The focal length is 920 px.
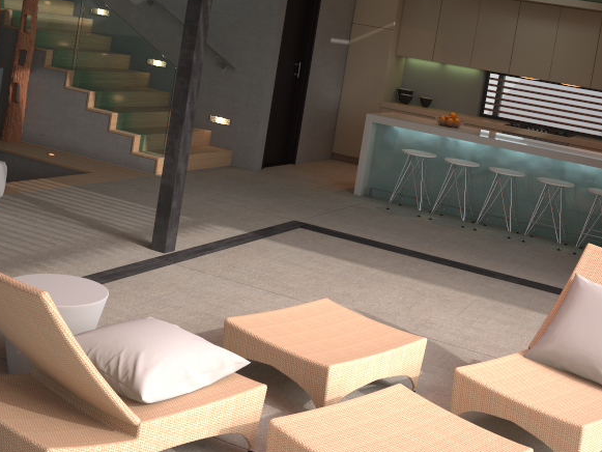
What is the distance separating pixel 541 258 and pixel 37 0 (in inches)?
232

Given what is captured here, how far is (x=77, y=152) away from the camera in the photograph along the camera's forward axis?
9.94m

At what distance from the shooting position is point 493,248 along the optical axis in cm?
842

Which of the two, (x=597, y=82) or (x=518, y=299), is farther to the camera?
(x=597, y=82)

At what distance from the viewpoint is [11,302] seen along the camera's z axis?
3197mm

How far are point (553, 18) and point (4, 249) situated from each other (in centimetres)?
743

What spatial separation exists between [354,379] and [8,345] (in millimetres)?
1564

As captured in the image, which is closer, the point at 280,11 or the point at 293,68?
the point at 280,11

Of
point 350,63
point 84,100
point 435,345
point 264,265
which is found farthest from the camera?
point 350,63

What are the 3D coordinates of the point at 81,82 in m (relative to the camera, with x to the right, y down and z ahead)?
(-2.34, -1.54, 9.92)

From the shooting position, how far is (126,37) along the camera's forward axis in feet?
31.5

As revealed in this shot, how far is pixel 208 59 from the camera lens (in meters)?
10.7

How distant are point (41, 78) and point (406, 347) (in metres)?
6.70

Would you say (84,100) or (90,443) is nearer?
(90,443)

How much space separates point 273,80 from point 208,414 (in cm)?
720

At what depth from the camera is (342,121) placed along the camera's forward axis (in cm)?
1226

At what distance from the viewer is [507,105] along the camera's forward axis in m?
12.0

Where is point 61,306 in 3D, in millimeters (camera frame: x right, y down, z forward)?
(-1039, 338, 4216)

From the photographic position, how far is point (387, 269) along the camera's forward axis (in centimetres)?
722

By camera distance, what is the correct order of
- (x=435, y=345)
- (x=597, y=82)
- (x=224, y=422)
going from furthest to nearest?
(x=597, y=82) → (x=435, y=345) → (x=224, y=422)

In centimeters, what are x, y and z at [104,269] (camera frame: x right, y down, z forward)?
(-126, 26, 613)

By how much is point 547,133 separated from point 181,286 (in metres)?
6.41

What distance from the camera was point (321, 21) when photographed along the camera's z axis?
1122 cm
